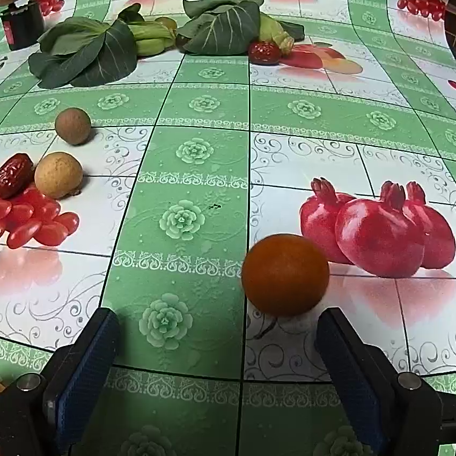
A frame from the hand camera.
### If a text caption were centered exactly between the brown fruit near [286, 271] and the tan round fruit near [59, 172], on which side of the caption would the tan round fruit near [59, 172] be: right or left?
left

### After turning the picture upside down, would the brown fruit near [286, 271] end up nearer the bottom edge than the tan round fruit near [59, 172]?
no

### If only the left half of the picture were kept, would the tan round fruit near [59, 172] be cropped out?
no

